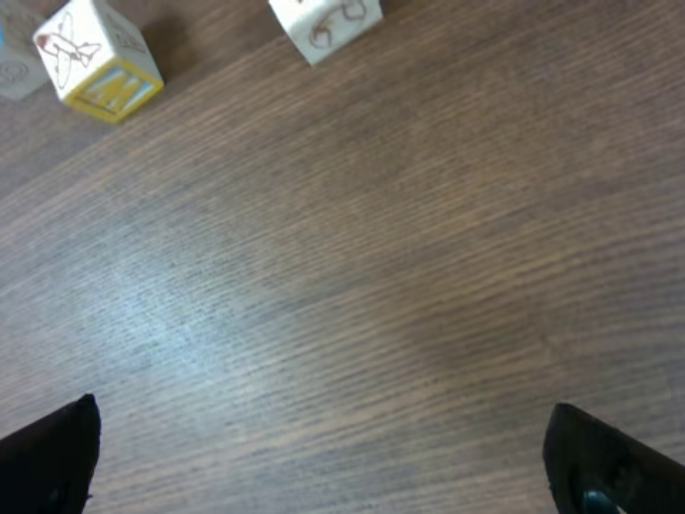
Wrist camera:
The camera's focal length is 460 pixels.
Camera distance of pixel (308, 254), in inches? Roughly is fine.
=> 7 inches
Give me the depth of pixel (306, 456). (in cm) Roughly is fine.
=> 17 centimetres
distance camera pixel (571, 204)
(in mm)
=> 149 millimetres
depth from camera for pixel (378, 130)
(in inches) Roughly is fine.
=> 7 inches
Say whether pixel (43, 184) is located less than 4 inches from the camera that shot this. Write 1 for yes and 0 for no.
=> 0
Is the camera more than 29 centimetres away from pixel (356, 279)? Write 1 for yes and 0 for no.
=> 0
